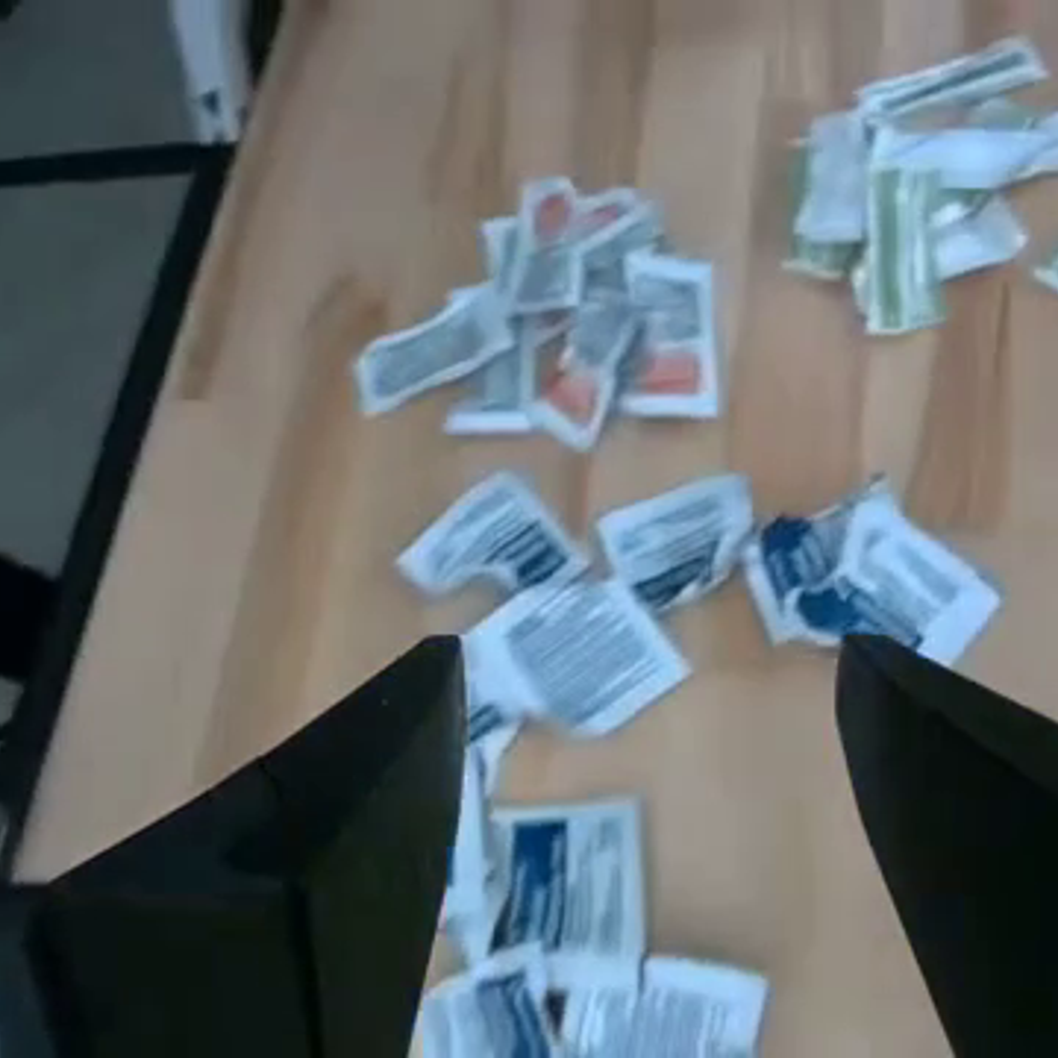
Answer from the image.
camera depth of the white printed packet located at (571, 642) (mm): 296
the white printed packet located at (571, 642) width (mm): 49
